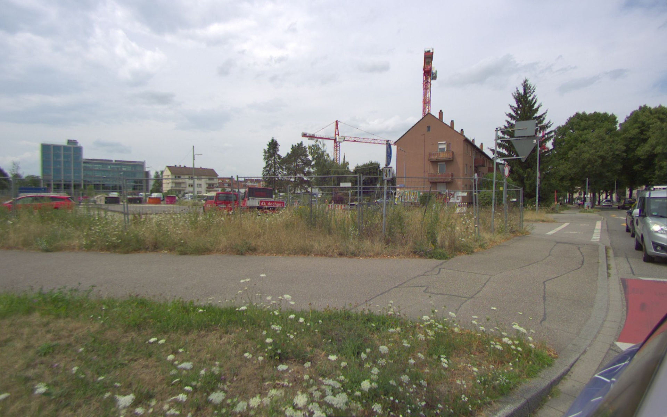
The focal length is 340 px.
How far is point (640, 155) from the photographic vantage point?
58.1 metres

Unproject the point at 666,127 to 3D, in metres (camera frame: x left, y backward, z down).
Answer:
(-49.65, -50.82, -10.97)

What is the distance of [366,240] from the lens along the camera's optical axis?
8.68 meters

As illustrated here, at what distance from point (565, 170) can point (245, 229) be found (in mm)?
66328

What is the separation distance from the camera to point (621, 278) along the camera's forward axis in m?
6.67

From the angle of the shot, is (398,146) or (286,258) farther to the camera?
(398,146)

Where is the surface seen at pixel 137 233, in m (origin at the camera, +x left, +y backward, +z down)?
(5.03, -9.04, 0.74)

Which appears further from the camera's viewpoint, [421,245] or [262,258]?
[421,245]

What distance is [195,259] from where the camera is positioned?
7.74 meters

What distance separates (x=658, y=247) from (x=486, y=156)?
59.0 metres

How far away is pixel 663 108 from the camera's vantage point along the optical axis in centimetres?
5763

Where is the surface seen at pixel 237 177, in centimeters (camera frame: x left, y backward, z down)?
(254, -961, -73)

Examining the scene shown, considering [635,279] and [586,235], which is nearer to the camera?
[635,279]

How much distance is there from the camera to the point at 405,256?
824 centimetres

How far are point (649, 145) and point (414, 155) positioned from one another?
37.0 meters

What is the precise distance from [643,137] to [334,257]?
7401 centimetres

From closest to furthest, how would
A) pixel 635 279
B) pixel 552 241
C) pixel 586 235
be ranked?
pixel 635 279 → pixel 552 241 → pixel 586 235

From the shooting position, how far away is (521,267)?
7304 millimetres

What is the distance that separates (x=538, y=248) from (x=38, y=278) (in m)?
11.5

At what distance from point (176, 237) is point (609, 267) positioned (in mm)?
10156

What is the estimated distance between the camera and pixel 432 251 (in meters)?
8.35

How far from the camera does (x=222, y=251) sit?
8702 millimetres

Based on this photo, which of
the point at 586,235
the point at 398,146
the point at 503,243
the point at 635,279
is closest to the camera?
the point at 635,279
